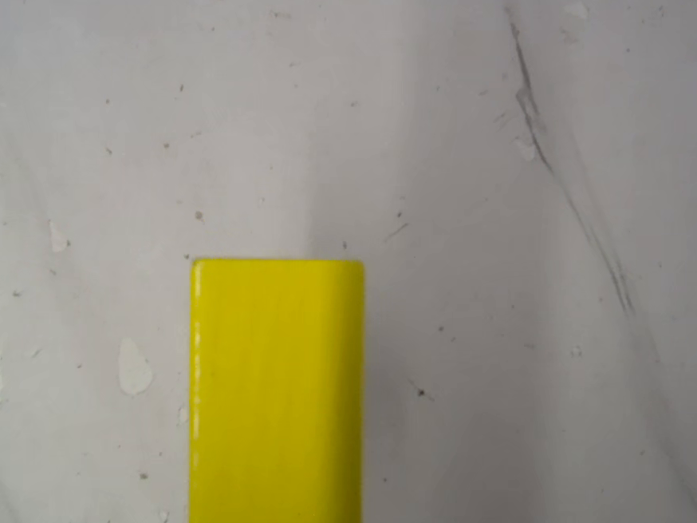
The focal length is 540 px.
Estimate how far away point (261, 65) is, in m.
0.19
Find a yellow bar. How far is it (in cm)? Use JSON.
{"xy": [275, 382], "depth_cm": 7.9}
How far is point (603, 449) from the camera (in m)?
0.22
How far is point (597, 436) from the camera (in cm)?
21.8
